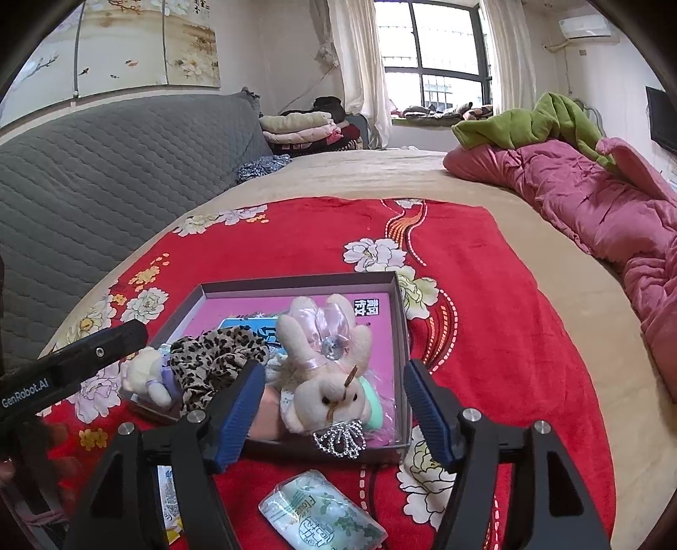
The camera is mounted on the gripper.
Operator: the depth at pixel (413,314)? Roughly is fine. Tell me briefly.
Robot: Roughly 29 cm.
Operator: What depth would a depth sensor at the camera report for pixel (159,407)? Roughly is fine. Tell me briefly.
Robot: 18 cm or so.
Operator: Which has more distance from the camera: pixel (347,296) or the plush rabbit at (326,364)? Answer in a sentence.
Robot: That would be pixel (347,296).
